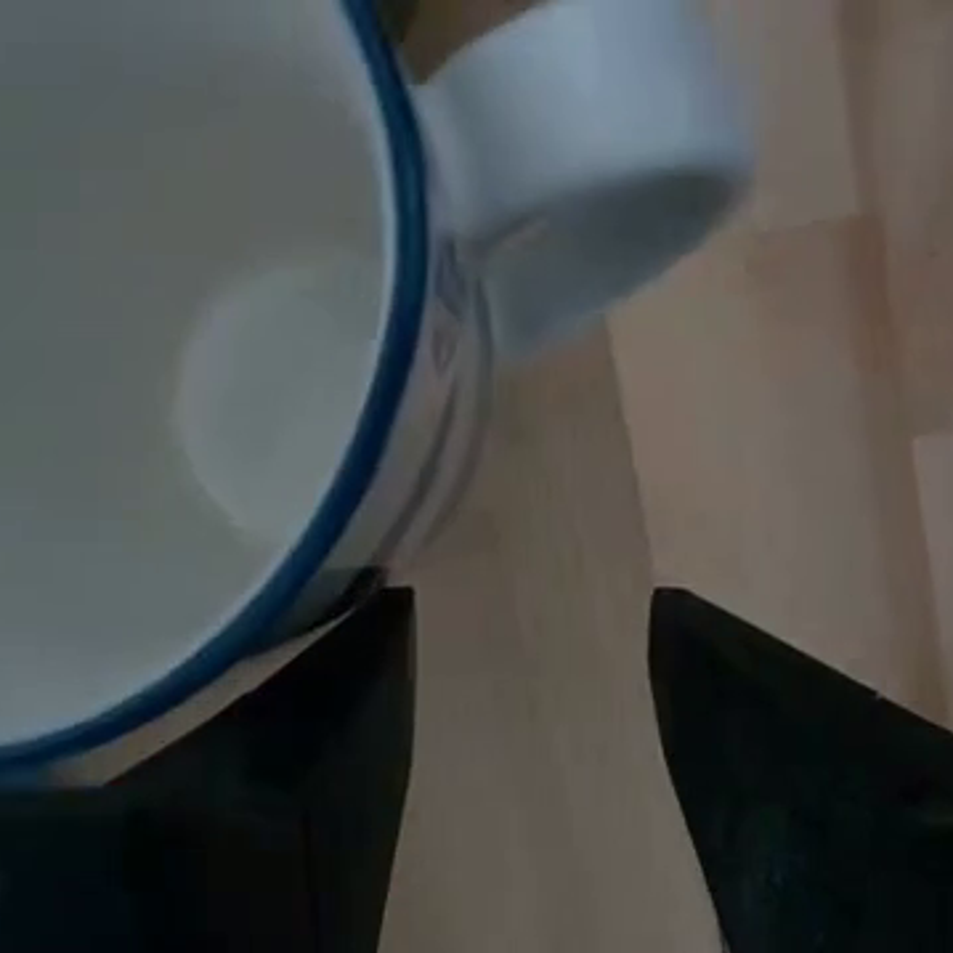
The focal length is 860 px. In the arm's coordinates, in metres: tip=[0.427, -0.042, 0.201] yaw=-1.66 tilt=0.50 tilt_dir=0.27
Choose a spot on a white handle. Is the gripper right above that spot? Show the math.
White handle: pixel (582, 110)
Going straight down, the gripper lands at: (578, 621)
Offset right in the image ≈ 0.007 m
Offset up in the image ≈ 0.053 m
Image right, in the arm's axes = (cos(yaw), sin(yaw)) = (cos(-1.66), sin(-1.66)) = (-0.089, -0.996)
Image up, in the arm's axes = (-sin(yaw), cos(yaw)) = (0.996, -0.089)
Move = offset right × image right + offset up × image up = 0.007 × (-0.089, -0.996) + 0.053 × (0.996, -0.089) = (0.052, -0.012) m
Goal = tip + move = (0.427, -0.042) + (0.052, -0.012) = (0.479, -0.054) m
Distance to move = √(0.052² + (-0.012)²) = 0.053 m
Lined up (within 0.02 m)? 0.053 ≥ 0.02, so no
